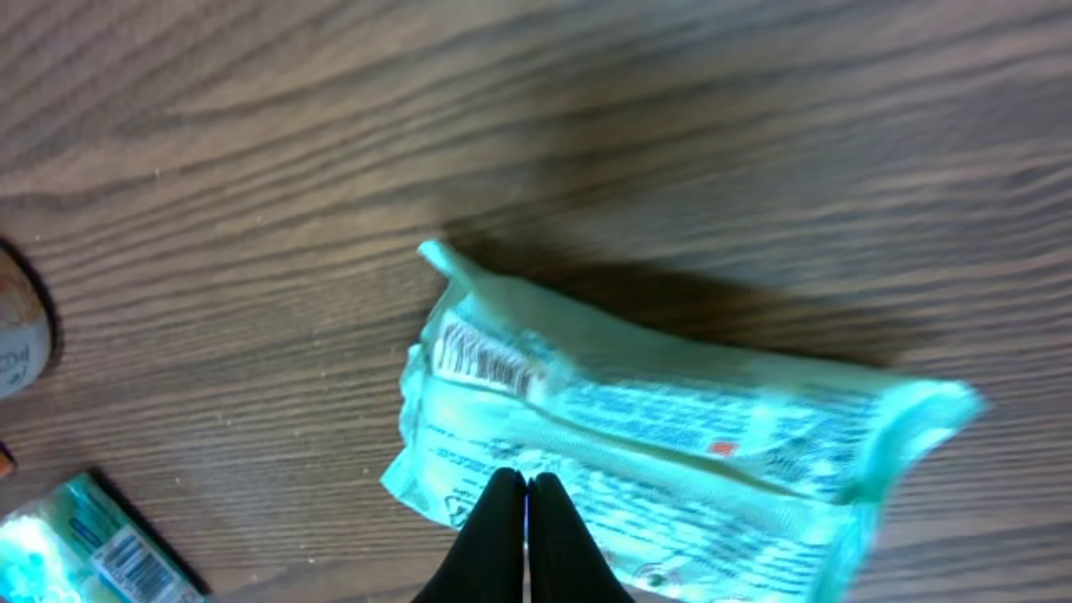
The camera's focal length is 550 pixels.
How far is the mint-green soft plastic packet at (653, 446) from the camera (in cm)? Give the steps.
Actual span ≈ 12.4 cm
Edges: (403, 379), (880, 507)
Span in pixels = √((880 - 403)² + (507 - 379)²) = 494 px
Depth = focal length × actual span / span in pixels = 550 × 12.4 / 494 = 13.8 cm
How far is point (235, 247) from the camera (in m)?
0.161
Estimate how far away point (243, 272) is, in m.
0.163
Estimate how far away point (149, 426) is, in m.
0.197
